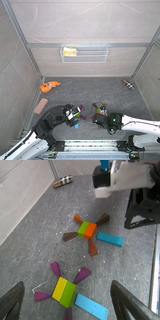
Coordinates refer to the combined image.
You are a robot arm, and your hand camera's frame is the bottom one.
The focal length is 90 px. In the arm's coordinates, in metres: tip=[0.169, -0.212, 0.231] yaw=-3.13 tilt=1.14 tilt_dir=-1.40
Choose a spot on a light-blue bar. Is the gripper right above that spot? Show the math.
Light-blue bar: pixel (91, 306)
Going straight down, the gripper lands at: (91, 300)
Gap right in the image ≈ 0.000 m
Gap up in the image ≈ -0.015 m
Image right, in the arm's axes = (cos(yaw), sin(yaw)) = (cos(-3.13), sin(-3.13)) = (-1.000, -0.012)
Image up, in the arm's axes = (-sin(yaw), cos(yaw)) = (0.012, -1.000)
Move = gap right × image right + gap up × image up = 0.000 × (-1.000, -0.012) + (-0.015) × (0.012, -1.000) = (0.000, 0.015) m
New position = tip + move = (0.169, -0.212) + (0.000, 0.015) = (0.169, -0.197) m
Length of the move = √(0.000² + 0.015²) = 0.015 m
Lined up (within 0.02 m)? 0.015 < 0.02, so yes
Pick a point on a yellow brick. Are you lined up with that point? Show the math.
Yellow brick: pixel (59, 289)
Going straight down, the gripper lands at: (91, 300)
Gap right in the image ≈ -0.090 m
Gap up in the image ≈ 0.025 m
Image right, in the arm's axes = (cos(yaw), sin(yaw)) = (cos(-3.13), sin(-3.13)) = (-1.000, -0.012)
Image up, in the arm's axes = (-sin(yaw), cos(yaw)) = (0.012, -1.000)
Move = gap right × image right + gap up × image up = -0.090 × (-1.000, -0.012) + 0.025 × (0.012, -1.000) = (0.090, -0.024) m
New position = tip + move = (0.169, -0.212) + (0.090, -0.024) = (0.259, -0.236) m
Length of the move = √(0.090² + (-0.024)²) = 0.093 m
Lined up (within 0.02 m)? 0.093 ≥ 0.02, so no
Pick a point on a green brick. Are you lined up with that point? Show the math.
Green brick: pixel (68, 296)
Going straight down, the gripper lands at: (91, 300)
Gap right in the image ≈ -0.062 m
Gap up in the image ≈ 0.008 m
Image right, in the arm's axes = (cos(yaw), sin(yaw)) = (cos(-3.13), sin(-3.13)) = (-1.000, -0.012)
Image up, in the arm's axes = (-sin(yaw), cos(yaw)) = (0.012, -1.000)
Move = gap right × image right + gap up × image up = -0.062 × (-1.000, -0.012) + 0.008 × (0.012, -1.000) = (0.062, -0.007) m
New position = tip + move = (0.169, -0.212) + (0.062, -0.007) = (0.231, -0.219) m
Length of the move = √(0.062² + (-0.007)²) = 0.062 m
Lined up (within 0.02 m)? 0.062 ≥ 0.02, so no
